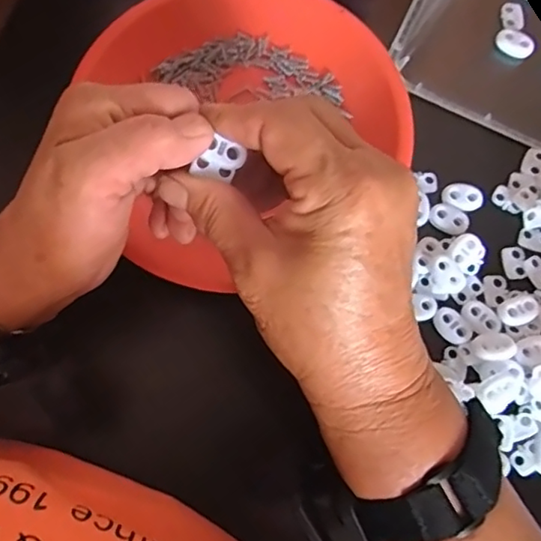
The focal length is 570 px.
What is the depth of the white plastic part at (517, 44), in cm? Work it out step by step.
Opposite edges: (494, 43), (534, 43)
Real span ~ 2.5 cm
Apparent span = 534 - 494 = 40 px
Distance from the camera = focal length * real span / apparent span = 570 * 2.5 / 40 = 35.6 cm
